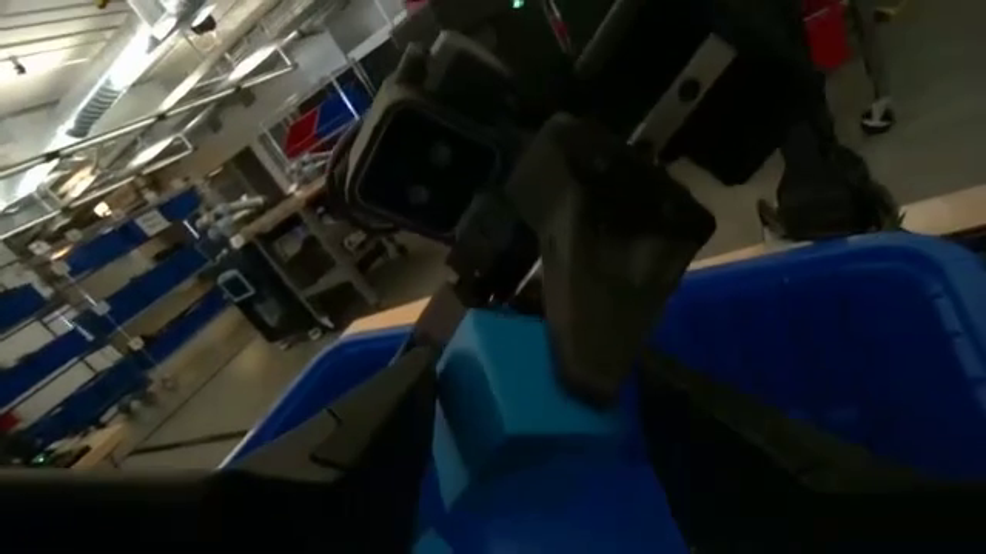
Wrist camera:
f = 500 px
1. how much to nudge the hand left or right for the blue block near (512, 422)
0.7cm to the left, roughly.
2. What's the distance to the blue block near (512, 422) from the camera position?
That's 8.9cm.
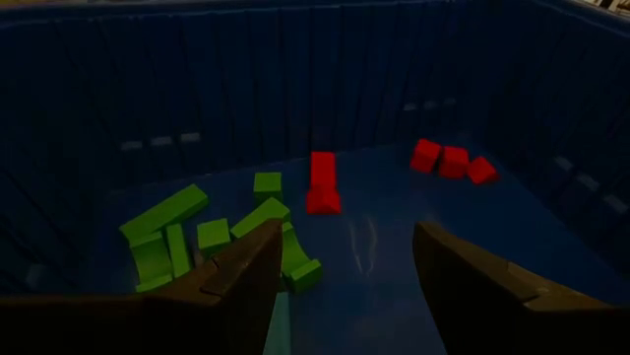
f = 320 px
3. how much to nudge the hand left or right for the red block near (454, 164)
17.1cm to the right, roughly.
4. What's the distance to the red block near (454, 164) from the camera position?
That's 40.7cm.
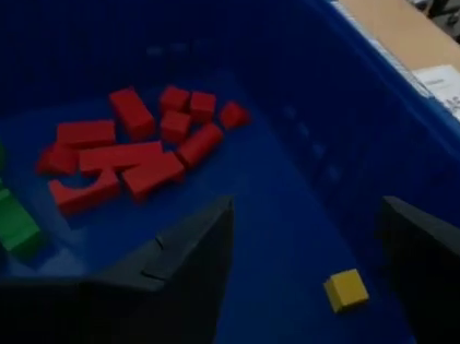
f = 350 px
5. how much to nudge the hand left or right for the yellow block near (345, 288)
6.9cm to the right, roughly.
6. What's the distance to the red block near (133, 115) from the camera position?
That's 42.2cm.
